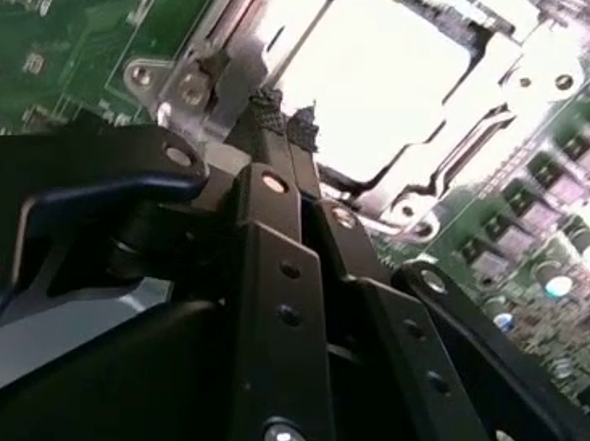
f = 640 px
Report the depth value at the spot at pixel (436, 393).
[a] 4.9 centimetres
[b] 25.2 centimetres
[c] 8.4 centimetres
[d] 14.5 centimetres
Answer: c
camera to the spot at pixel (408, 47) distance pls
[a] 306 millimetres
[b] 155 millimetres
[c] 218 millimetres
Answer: b
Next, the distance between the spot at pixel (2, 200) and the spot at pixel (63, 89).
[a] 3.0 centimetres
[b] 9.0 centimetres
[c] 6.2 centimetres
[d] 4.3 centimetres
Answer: b
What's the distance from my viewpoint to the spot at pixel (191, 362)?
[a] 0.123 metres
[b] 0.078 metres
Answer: b
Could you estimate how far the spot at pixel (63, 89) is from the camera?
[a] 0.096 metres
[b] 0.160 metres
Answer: b
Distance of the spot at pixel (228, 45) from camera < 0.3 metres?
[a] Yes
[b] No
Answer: a
